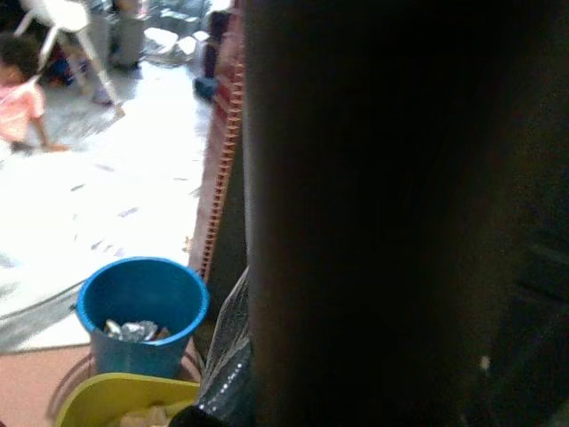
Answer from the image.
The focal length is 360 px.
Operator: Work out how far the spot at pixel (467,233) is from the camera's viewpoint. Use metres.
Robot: 0.05
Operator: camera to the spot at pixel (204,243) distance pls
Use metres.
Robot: 0.93
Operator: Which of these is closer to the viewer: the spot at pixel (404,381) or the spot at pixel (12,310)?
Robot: spot at pixel (404,381)
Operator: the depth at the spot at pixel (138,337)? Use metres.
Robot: 0.90
